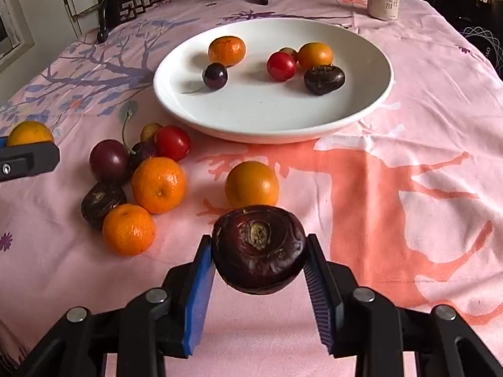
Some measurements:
**Question:** Which way, right or left in the camera view, would the red cherry tomato near 173,143 need to slide to close the horizontal gap with the dark purple round fruit near 259,243?
**Answer:** Right.

**Question:** If the robot visits the red cherry tomato near 173,143 first and then the dark purple round fruit near 259,243, which way does it travel between them, right or left?
**Answer:** Right.

**Question:** Cutting the print down the middle and keeping only the right piece, would you still have most of the orange fruit near 160,179?
**Answer:** No.

**Question:** Suppose a toy car drives from the orange fruit near 160,179 straight to the photo's right side. Does it have to cross the middle of the photo?
**Answer:** Yes.

**Question:** If an editor dragged the two together until they overlapped, respecting occlusion by depth, which of the orange fruit near 160,179 or the dark purple round fruit near 259,243 would stay fully visible?
**Answer:** The dark purple round fruit.

